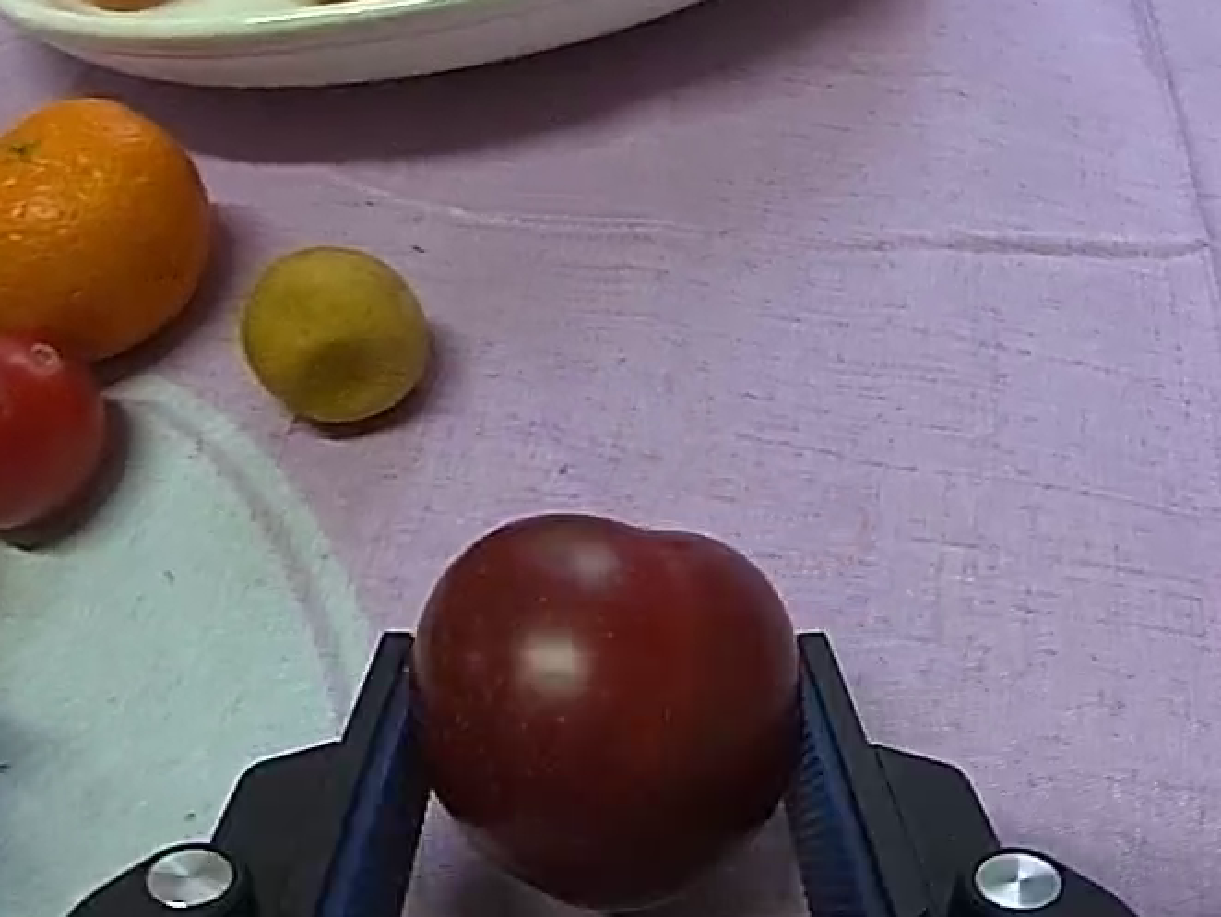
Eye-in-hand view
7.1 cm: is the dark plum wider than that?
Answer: No.
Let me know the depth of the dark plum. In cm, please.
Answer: 9.6 cm.
